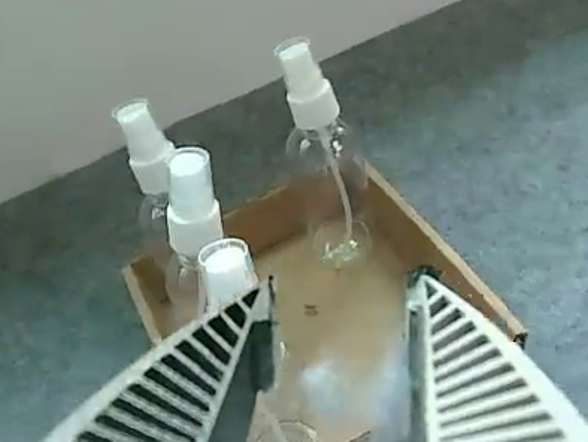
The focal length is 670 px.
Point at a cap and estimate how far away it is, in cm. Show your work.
Pixel: (311, 97)
Opposite edges: (289, 39), (321, 128)
Size in pixels = √((321 − 289)² + (128 − 39)²) = 95 px
Actual size ≈ 4.5 cm
Depth = focal length × actual size / size in pixels = 670 × 4.5 / 95 = 31.7 cm
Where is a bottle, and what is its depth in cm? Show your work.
Pixel: (327, 165)
Opposite edges: (288, 161), (355, 141)
Size in pixels = √((355 − 288)² + (161 − 141)²) = 70 px
Actual size ≈ 3.7 cm
Depth = focal length × actual size / size in pixels = 670 × 3.7 / 70 = 35.4 cm
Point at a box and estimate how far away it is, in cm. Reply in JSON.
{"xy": [341, 317], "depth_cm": 37.0}
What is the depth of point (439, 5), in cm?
57.6
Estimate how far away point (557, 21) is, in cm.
53.5
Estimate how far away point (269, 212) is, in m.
0.399
